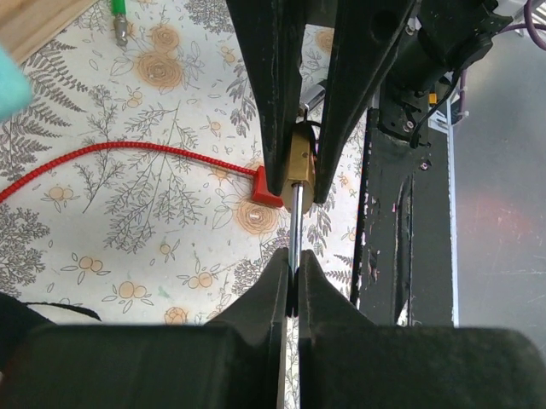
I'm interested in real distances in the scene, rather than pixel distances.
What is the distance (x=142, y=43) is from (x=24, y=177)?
171 mm

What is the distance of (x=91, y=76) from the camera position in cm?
34.2

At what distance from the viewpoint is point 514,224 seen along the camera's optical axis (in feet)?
1.527

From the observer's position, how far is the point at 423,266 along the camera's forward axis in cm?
39.1

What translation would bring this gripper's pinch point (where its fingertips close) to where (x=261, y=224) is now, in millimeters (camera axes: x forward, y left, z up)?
(199, 19, 1)

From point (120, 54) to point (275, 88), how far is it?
0.962 ft

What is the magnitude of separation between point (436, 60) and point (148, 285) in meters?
0.395

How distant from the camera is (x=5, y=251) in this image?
27.5 centimetres

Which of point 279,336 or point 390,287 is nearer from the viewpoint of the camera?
point 279,336

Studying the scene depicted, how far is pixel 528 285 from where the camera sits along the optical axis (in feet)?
1.432

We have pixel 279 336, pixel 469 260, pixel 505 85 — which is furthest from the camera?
pixel 505 85

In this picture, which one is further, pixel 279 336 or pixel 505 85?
pixel 505 85

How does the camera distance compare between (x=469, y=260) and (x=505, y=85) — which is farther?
(x=505, y=85)

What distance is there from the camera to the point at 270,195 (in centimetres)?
34.1

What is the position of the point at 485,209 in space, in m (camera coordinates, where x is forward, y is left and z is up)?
(0.456, -0.277, -0.006)

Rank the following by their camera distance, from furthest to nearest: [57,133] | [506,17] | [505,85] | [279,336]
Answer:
1. [505,85]
2. [506,17]
3. [57,133]
4. [279,336]

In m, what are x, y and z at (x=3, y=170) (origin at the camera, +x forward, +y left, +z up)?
(0.293, 0.204, 0.026)

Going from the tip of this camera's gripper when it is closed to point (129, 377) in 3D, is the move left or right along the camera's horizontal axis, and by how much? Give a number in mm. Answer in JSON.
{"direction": "left", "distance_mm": 21}

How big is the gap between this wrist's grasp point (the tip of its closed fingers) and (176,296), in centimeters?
18.4

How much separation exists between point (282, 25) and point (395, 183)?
33.7cm

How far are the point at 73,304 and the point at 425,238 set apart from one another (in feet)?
1.133

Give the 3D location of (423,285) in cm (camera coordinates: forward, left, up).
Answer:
(38.2, -16.2, -8.8)

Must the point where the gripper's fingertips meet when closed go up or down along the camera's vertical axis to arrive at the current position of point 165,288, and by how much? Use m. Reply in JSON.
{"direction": "down", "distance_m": 0.047}

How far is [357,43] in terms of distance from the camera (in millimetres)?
109

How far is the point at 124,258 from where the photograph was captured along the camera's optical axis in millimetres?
299

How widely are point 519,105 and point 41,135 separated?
651 mm

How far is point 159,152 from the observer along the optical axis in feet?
1.114
